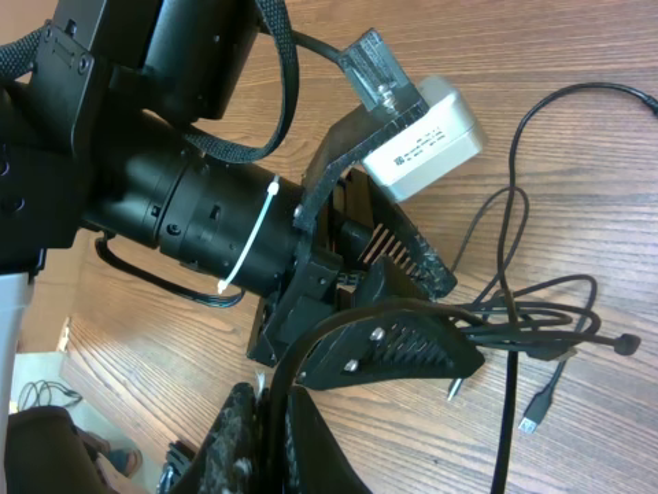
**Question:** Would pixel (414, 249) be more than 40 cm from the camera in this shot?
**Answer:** nope

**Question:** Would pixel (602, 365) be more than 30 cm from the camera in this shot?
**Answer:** yep

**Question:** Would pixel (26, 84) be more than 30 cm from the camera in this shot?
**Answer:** nope

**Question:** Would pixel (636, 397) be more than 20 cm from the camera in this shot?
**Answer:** yep

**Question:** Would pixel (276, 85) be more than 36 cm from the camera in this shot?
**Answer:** yep

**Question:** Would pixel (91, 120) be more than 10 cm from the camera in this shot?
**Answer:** yep

